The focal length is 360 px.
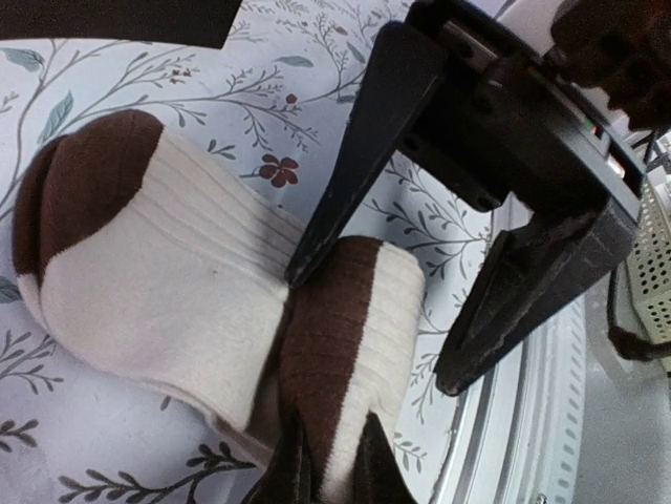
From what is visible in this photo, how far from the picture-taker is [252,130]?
147mm

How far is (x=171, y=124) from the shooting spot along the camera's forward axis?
12.8 cm

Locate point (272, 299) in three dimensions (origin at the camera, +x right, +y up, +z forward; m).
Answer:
(-0.019, -0.016, 0.110)

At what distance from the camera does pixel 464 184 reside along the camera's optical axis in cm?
13.6

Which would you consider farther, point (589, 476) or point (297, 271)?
point (589, 476)

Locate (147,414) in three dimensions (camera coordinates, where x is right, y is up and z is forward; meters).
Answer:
(-0.053, -0.048, 0.085)

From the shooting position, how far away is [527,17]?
0.101 metres

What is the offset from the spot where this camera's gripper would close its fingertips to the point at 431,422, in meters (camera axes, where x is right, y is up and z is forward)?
(0.040, -0.020, 0.037)

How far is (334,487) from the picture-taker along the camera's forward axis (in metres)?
0.061

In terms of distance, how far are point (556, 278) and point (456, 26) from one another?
0.270ft

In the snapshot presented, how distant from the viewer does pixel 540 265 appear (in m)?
0.095

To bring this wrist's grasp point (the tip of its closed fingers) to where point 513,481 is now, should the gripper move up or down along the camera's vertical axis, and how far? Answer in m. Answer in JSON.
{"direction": "down", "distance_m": 0.066}

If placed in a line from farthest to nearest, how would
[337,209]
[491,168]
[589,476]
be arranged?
1. [589,476]
2. [491,168]
3. [337,209]

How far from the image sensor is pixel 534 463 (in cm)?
14.9

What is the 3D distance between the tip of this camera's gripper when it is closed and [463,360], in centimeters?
4.4

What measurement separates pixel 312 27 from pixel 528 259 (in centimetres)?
19.8

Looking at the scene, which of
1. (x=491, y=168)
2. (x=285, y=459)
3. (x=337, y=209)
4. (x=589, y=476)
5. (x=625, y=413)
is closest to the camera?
(x=285, y=459)

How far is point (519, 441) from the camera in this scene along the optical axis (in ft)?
0.494

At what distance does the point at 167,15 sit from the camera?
12.9cm

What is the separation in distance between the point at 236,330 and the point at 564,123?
0.375ft

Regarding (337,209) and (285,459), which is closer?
(285,459)

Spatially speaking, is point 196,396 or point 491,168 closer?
point 196,396

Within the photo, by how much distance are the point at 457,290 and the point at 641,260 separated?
0.409 m

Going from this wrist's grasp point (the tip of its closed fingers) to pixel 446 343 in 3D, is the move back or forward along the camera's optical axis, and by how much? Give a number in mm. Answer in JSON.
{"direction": "forward", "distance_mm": 23}

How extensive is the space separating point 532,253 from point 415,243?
64mm

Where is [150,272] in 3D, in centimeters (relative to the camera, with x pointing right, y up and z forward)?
(-5.2, -0.7, 9.4)
